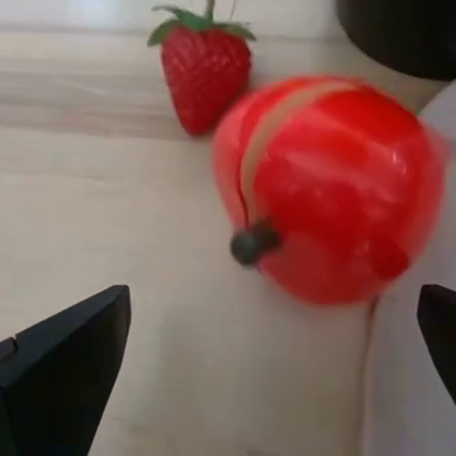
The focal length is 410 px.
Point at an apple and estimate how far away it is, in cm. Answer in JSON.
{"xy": [328, 189], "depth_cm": 8.6}
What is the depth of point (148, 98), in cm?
16.5
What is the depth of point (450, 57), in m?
0.137
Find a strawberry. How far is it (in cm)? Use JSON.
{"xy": [205, 69], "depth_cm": 13.7}
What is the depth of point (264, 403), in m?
0.120
